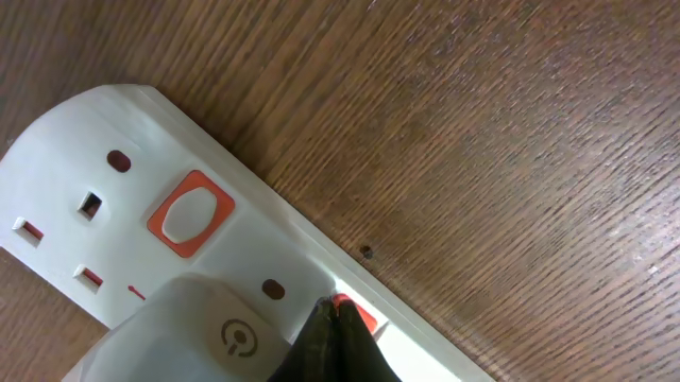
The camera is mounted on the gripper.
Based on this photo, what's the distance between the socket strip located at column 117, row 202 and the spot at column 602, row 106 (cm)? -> 14.3
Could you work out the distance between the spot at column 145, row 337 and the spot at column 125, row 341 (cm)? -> 0.5
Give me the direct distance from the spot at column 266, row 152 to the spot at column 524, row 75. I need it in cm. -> 8.2
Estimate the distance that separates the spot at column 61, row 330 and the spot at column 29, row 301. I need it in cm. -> 1.9
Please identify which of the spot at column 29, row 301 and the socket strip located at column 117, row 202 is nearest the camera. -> socket strip located at column 117, row 202
